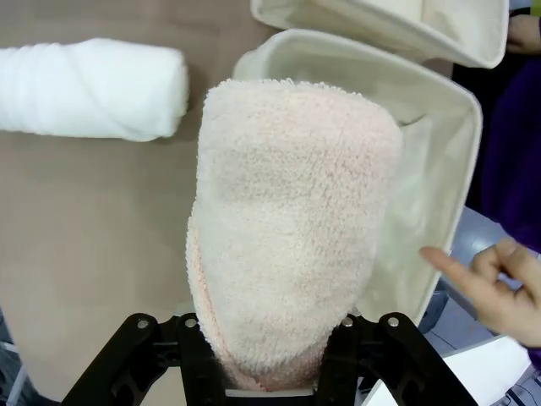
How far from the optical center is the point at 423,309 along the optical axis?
0.311 metres

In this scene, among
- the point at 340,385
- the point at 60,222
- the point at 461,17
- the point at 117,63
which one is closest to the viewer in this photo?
the point at 340,385

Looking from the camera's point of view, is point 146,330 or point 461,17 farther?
point 461,17

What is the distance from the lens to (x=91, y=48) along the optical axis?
0.651 feet

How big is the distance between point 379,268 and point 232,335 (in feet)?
1.027

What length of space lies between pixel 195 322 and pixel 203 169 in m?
0.055

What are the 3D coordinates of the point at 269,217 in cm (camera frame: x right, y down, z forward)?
(-0.1, 0.2, 8.8)

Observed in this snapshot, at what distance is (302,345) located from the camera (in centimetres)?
9.7

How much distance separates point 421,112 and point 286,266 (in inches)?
11.58

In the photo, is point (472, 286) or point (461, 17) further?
point (461, 17)

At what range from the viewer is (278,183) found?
0.277 ft

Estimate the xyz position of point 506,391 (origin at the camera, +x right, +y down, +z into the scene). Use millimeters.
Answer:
(1252, 966, 1052)

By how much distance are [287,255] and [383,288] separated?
0.314 metres

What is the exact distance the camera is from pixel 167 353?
0.100 metres

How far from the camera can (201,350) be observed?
9.1cm

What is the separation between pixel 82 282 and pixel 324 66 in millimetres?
365

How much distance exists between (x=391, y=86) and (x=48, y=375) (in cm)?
64.2

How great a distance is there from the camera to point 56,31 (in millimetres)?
225

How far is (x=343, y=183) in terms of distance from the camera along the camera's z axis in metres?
0.085

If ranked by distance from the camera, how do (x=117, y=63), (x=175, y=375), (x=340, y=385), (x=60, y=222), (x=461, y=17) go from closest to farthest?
(x=340, y=385), (x=117, y=63), (x=461, y=17), (x=60, y=222), (x=175, y=375)

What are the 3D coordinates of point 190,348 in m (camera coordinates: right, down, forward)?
(-0.026, 0.045, 0.091)

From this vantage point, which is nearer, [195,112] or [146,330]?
[146,330]

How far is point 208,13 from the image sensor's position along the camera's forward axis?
26.3 cm
